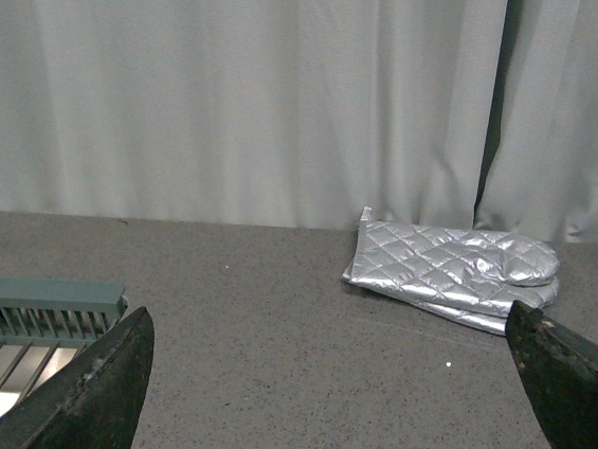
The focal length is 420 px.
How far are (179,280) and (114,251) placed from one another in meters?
0.119

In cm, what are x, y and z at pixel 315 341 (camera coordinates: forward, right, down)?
(45.8, 1.8, 12.8)

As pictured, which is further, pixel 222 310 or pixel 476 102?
pixel 476 102

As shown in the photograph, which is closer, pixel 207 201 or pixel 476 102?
pixel 476 102

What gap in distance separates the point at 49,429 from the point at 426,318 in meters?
0.485

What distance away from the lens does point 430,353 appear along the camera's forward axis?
454 millimetres

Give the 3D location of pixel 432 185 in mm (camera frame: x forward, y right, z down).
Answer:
(619, 192, -55)

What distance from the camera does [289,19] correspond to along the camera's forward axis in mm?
523

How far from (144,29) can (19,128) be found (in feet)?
0.815

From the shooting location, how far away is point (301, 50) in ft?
1.764

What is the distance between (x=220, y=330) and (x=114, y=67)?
376 millimetres

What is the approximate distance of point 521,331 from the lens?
0.094 metres

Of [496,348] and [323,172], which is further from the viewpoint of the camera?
[323,172]

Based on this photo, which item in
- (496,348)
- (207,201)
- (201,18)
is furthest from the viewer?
(207,201)

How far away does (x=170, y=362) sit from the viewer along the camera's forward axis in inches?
16.66

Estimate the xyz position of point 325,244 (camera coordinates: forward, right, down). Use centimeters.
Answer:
(62.4, 3.8, 2.9)

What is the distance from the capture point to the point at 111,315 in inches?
18.29

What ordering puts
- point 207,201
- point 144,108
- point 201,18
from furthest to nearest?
point 207,201 > point 144,108 > point 201,18

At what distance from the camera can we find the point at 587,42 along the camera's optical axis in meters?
0.534

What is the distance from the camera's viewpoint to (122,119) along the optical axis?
59.3 cm

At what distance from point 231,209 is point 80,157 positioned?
0.237 m

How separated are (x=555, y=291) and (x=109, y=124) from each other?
0.632 m

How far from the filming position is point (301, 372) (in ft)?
1.383
